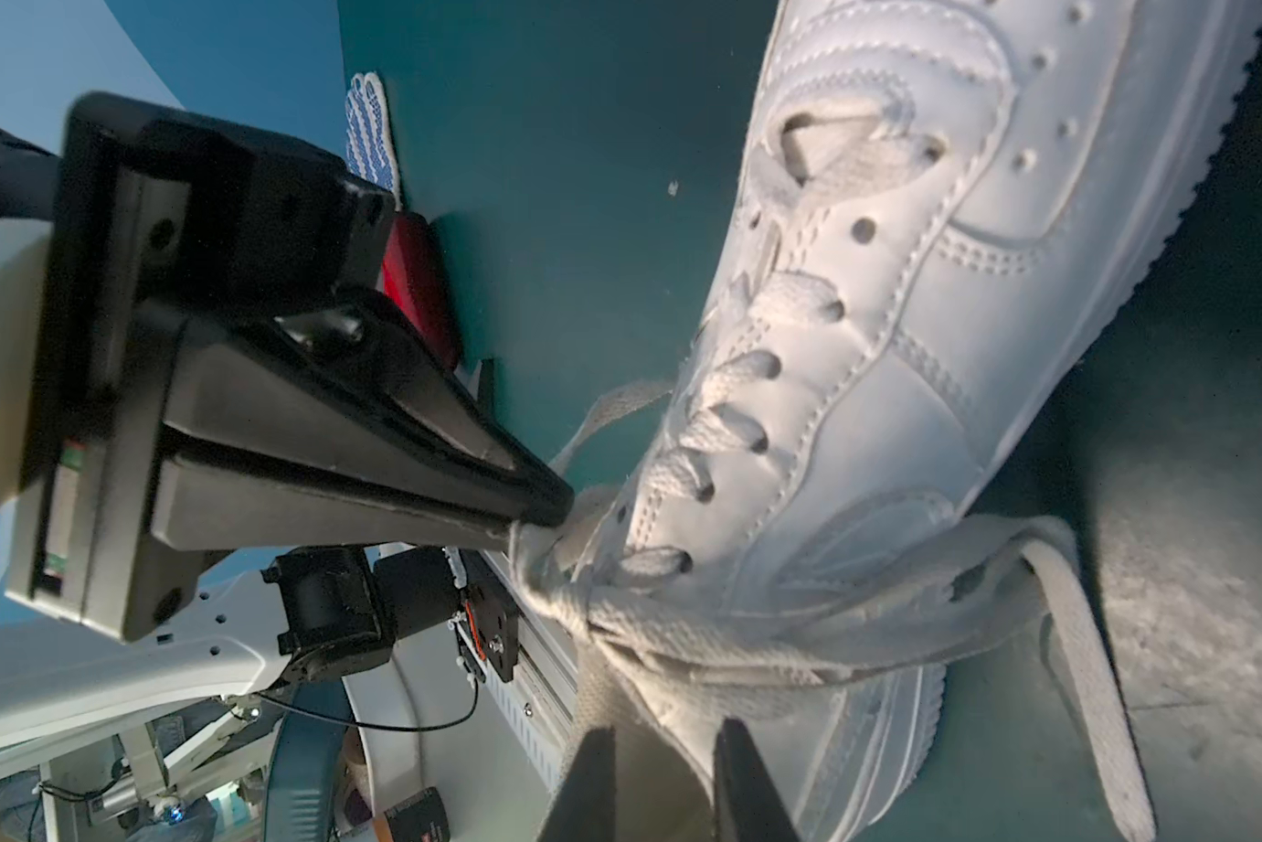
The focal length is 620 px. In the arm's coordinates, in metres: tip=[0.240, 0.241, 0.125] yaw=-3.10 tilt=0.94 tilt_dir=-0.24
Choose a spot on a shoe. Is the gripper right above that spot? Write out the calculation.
Shoe: pixel (1004, 63)
Spot straight below the gripper: (765, 680)
Offset right in the picture ≈ 0.019 m
Offset up in the picture ≈ 0.094 m
Picture right, in the arm's axes = (cos(yaw), sin(yaw)) = (cos(-3.10), sin(-3.10)) = (-0.999, -0.042)
Picture up, in the arm's axes = (-sin(yaw), cos(yaw)) = (0.042, -0.999)
Move = offset right * picture right + offset up * picture up = 0.019 * (-0.999, -0.042) + 0.094 * (0.042, -0.999) = (-0.015, -0.095) m
New position = tip + move = (0.240, 0.241) + (-0.015, -0.095) = (0.225, 0.146) m
Length of the move = sqrt((-0.015)^2 + (-0.095)^2) = 0.096 m
Lined up (within 0.02 m)? 0.096 >= 0.02, so no
